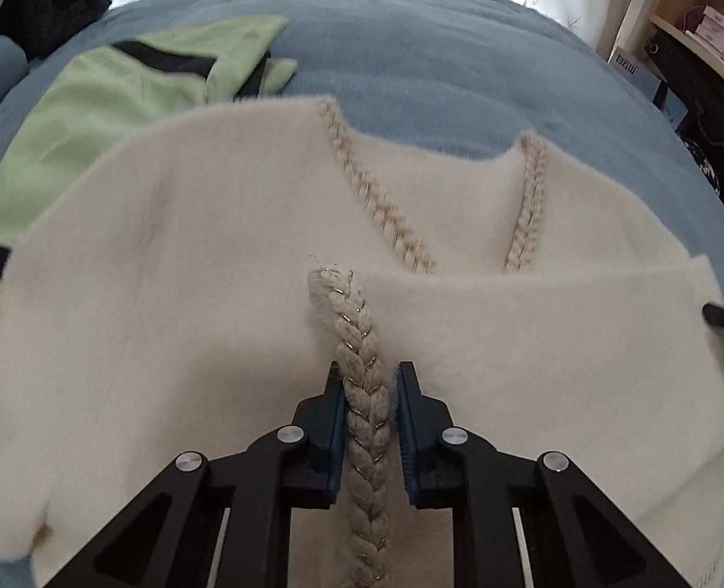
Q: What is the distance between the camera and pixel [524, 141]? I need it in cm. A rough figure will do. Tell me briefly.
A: About 22 cm from the camera.
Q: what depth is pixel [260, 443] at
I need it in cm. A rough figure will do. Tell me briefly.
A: 7 cm from the camera.
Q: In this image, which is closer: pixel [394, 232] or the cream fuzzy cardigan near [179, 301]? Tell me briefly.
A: The cream fuzzy cardigan near [179, 301].
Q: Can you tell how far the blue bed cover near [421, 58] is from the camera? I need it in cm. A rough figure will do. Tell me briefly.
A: 30 cm or so.
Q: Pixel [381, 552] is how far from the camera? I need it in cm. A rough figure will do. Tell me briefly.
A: Estimated at 9 cm.
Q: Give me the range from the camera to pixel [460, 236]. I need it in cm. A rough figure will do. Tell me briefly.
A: Looks like 18 cm.
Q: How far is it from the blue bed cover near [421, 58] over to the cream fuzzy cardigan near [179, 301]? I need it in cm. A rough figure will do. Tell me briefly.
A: Approximately 35 cm.
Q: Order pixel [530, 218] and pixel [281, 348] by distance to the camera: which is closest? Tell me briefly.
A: Pixel [281, 348], it seems.
